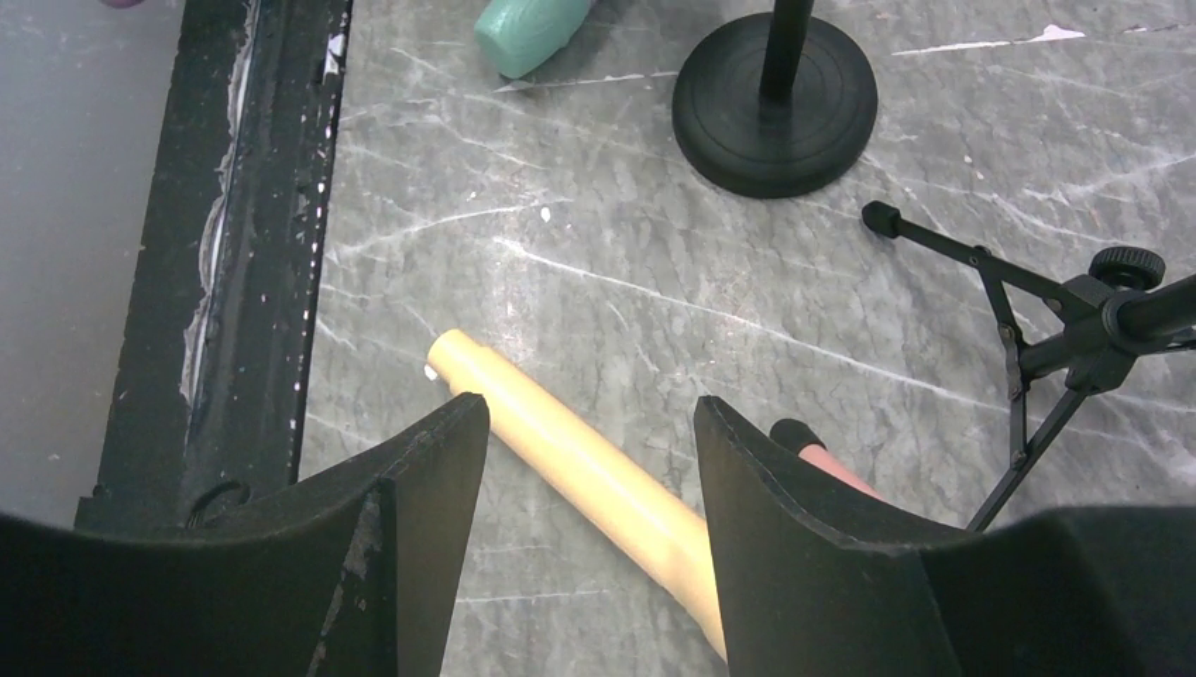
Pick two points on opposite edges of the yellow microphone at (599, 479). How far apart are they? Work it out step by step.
Physical size ≈ 3.2 cm
Endpoints: (574, 506), (624, 455)
Size in the image = √((624 - 574)² + (506 - 455)²) = 71 px
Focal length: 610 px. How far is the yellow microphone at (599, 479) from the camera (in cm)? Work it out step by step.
Depth = focal length × physical size / size in the image = 610 × 3.2 / 71 = 27.5 cm
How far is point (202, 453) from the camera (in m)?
0.33
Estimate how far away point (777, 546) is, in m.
0.08
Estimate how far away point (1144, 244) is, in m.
0.30
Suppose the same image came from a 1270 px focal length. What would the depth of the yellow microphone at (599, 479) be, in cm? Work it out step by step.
Depth = focal length × physical size / size in the image = 1270 × 3.2 / 71 = 57.2 cm
